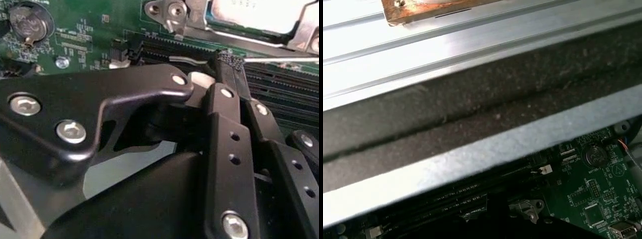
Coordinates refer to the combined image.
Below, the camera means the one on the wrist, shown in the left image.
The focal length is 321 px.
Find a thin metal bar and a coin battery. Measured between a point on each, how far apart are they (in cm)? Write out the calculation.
Thin metal bar: pixel (288, 60), depth ≈ 16.1 cm
Coin battery: pixel (27, 21), depth ≈ 16.8 cm
Gap across the image ≈ 13.7 cm
Depth gap = 16.8 - 16.1 = 0.7 cm
Distance = √(gap across the image² + depth gap²) = √(13.7² + 0.7²) = 13.7 cm
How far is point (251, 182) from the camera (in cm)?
7.5
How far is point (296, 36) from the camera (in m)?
0.148
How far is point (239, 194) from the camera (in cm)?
7.0
